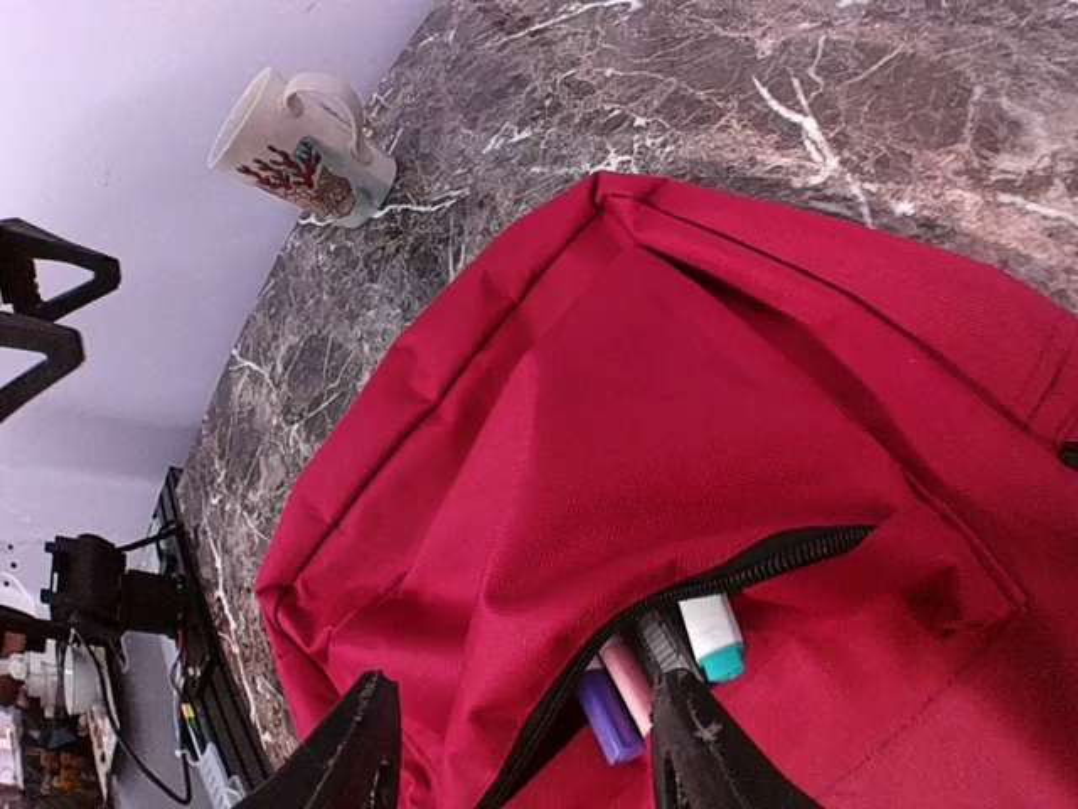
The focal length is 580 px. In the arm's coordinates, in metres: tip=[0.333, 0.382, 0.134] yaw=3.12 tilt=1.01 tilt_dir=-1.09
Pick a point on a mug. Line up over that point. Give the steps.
Mug: at (300, 152)
Where the gripper would land: (738, 654)
Offset right in the image ≈ -0.237 m
Offset up in the image ≈ 0.334 m
Image right, in the arm's axes = (cos(yaw), sin(yaw)) = (cos(3.12), sin(3.12)) = (-1.000, 0.022)
Image up, in the arm's axes = (-sin(yaw), cos(yaw)) = (-0.022, -1.000)
Move = offset right · image right + offset up · image up = -0.237 · (-1.000, 0.022) + 0.334 · (-0.022, -1.000) = (0.230, -0.339) m
Target = tip + move = (0.333, 0.382) + (0.230, -0.339) = (0.563, 0.043) m
Length of the move = √(0.230² + (-0.339)²) = 0.410 m
Lined up before the move (within 0.02 m)? 0.410 ≥ 0.02, so no
